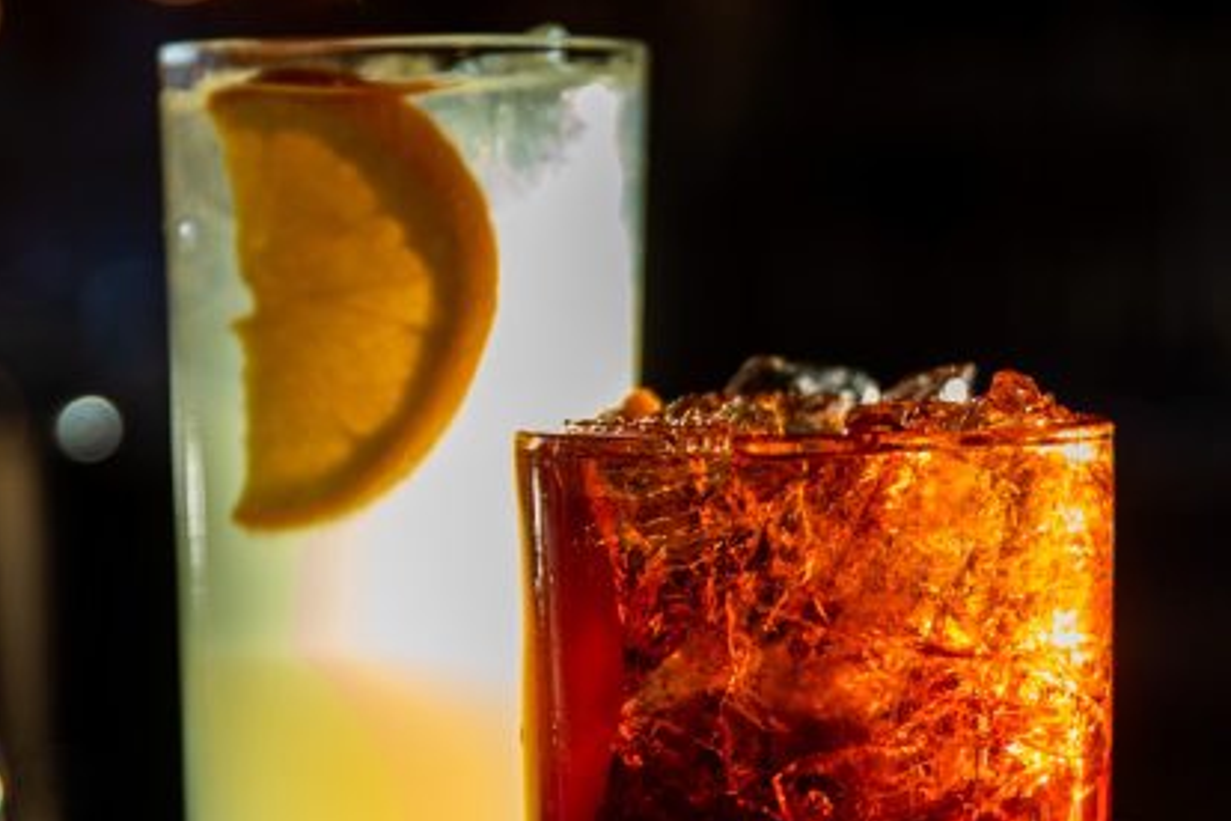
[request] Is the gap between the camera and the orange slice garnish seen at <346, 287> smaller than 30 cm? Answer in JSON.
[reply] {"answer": false}
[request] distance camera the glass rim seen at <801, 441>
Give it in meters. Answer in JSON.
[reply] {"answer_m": 0.607}
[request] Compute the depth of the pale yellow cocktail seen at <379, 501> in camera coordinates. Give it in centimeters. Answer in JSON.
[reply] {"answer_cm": 67.9}
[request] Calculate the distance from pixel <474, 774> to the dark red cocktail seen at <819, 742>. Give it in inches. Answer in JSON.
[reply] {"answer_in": 3.4}
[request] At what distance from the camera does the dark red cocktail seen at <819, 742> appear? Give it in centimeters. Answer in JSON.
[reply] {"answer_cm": 61.0}
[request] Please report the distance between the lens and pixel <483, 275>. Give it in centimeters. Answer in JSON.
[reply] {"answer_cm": 67.8}
